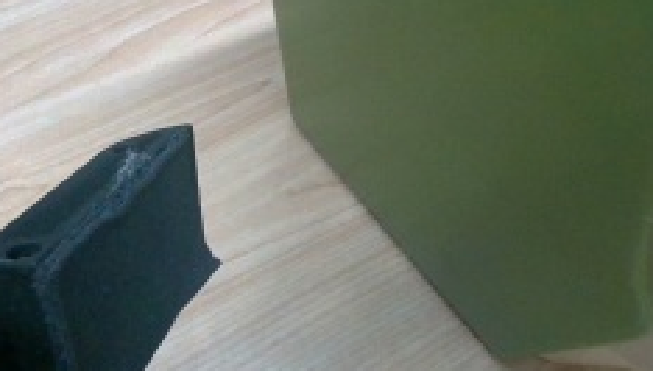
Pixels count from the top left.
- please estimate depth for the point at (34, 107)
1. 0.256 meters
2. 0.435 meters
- 1
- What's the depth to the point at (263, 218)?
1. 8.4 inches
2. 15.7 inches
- 1
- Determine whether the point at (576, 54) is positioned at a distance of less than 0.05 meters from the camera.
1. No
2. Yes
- 1
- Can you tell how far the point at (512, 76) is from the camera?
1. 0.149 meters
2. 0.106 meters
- 2
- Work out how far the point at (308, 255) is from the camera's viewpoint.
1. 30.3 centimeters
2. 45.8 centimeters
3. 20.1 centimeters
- 3
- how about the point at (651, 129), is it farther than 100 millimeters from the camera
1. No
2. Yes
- 1
